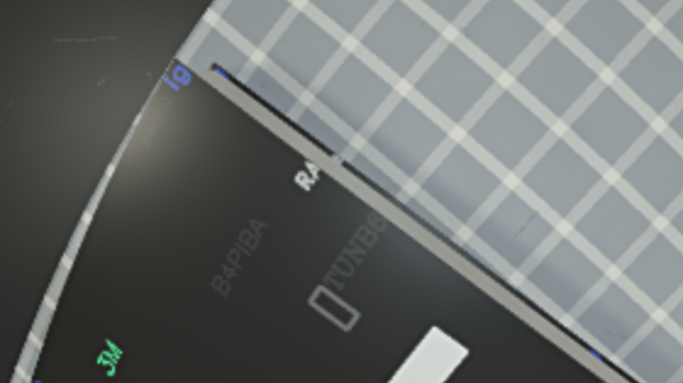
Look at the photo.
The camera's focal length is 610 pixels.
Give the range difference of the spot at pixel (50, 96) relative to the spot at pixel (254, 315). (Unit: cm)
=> 3.5cm.
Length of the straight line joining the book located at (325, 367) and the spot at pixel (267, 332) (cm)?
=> 1.7cm.
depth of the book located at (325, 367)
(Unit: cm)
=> 15.1cm.
